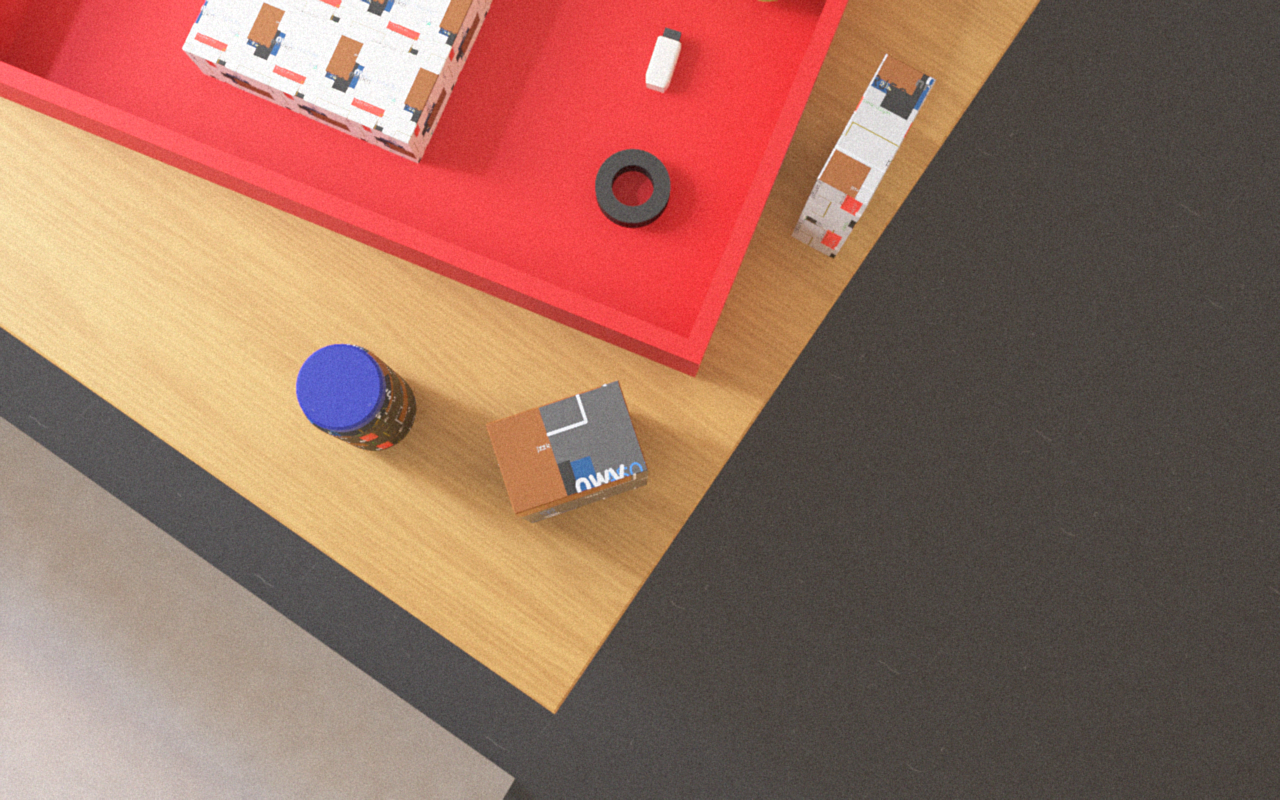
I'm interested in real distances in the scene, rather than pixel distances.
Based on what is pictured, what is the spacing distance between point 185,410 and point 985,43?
67.5 centimetres

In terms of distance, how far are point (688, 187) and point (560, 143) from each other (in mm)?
104

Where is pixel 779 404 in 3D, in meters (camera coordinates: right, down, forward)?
(0.181, 0.006, 1.977)

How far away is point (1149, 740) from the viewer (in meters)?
1.930

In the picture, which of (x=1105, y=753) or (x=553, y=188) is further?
(x=1105, y=753)

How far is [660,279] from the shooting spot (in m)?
1.160

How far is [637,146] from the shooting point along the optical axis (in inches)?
46.15

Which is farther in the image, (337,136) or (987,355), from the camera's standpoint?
(987,355)

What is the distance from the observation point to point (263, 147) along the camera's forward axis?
1.171m

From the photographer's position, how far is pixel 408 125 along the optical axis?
1115 mm

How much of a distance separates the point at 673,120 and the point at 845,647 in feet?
3.155

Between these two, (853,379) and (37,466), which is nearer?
(37,466)

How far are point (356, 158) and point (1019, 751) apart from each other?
1206 mm

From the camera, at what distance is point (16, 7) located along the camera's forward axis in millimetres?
1166

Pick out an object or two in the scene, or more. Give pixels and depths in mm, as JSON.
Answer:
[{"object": "jar", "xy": [355, 397], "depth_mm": 1007}]

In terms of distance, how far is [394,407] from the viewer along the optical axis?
1050 millimetres

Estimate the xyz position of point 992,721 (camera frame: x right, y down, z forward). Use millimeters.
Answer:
(446, 407, 1932)

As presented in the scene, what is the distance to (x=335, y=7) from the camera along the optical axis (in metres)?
1.125
